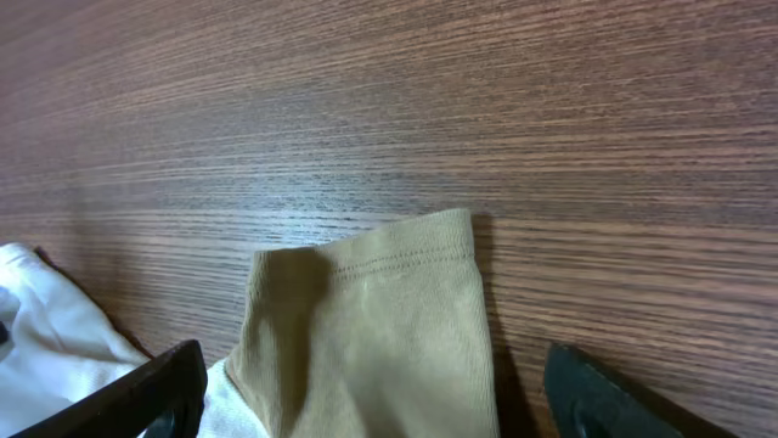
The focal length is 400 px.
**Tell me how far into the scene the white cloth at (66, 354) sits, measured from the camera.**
17.5 centimetres

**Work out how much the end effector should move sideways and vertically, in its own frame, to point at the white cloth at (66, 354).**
14.3 centimetres to the left, then 5.7 centimetres down

